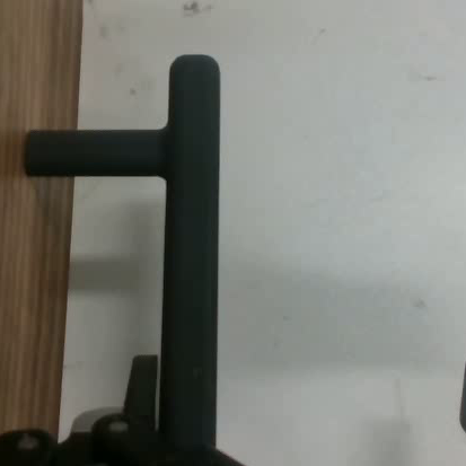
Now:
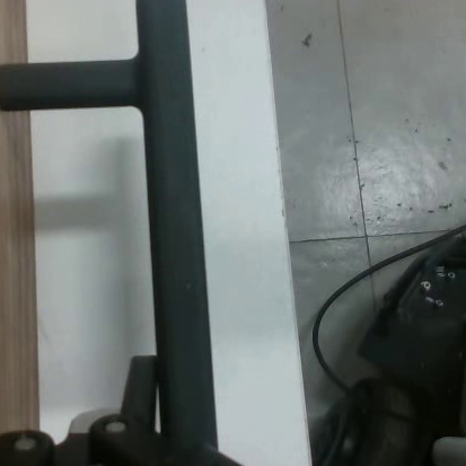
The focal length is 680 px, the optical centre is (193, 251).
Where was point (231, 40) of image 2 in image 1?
out of view
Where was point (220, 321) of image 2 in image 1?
out of view
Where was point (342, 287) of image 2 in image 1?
out of view
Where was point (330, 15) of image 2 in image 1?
out of view
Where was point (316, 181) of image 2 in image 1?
out of view
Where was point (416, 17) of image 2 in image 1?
out of view
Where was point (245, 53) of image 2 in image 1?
out of view
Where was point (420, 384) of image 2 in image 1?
out of view
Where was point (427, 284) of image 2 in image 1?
out of view
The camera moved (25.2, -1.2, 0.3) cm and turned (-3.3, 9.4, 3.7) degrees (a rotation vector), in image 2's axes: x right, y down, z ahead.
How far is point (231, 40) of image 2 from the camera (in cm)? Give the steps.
Same point in image 1: out of view, so can't triangulate
Depth by eye ≈ 27.9 cm
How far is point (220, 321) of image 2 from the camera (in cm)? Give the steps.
Same point in image 1: out of view, so can't triangulate
Depth by eye ≈ 25.9 cm
